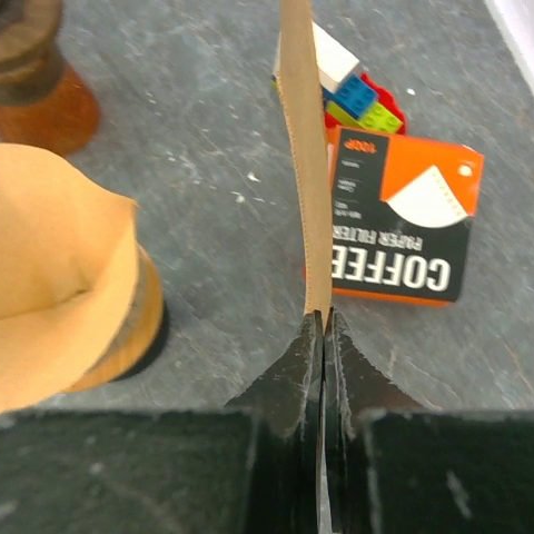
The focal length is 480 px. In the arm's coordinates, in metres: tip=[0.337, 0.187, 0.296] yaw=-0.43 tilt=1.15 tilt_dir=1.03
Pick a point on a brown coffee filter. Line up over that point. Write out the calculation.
Brown coffee filter: at (3, 266)
Where the gripper would land: (250, 366)
Offset right in the image ≈ -0.133 m
Offset up in the image ≈ 0.037 m
Image right, in the arm's axes = (cos(yaw), sin(yaw)) = (cos(-0.43), sin(-0.43)) = (0.909, -0.417)
Image up, in the arm's axes = (-sin(yaw), cos(yaw)) = (0.417, 0.909)
Move = offset right × image right + offset up × image up = -0.133 × (0.909, -0.417) + 0.037 × (0.417, 0.909) = (-0.105, 0.089) m
New position = tip + move = (0.337, 0.187) + (-0.105, 0.089) = (0.232, 0.276) m
Length of the move = √((-0.105)² + 0.089²) = 0.138 m
Already lined up (within 0.02 m)? 0.138 ≥ 0.02, so no
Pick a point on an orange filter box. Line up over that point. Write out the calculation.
Orange filter box: at (406, 178)
Where the gripper would land: (250, 366)
Offset right in the image ≈ 0.120 m
Offset up in the image ≈ 0.154 m
Image right, in the arm's axes = (cos(yaw), sin(yaw)) = (cos(-0.43), sin(-0.43)) = (0.909, -0.417)
Image up, in the arm's axes = (-sin(yaw), cos(yaw)) = (0.417, 0.909)
Move = offset right × image right + offset up × image up = 0.120 × (0.909, -0.417) + 0.154 × (0.417, 0.909) = (0.173, 0.090) m
New position = tip + move = (0.337, 0.187) + (0.173, 0.090) = (0.510, 0.277) m
Length of the move = √(0.173² + 0.090²) = 0.195 m
Already lined up (within 0.02 m)? 0.195 ≥ 0.02, so no
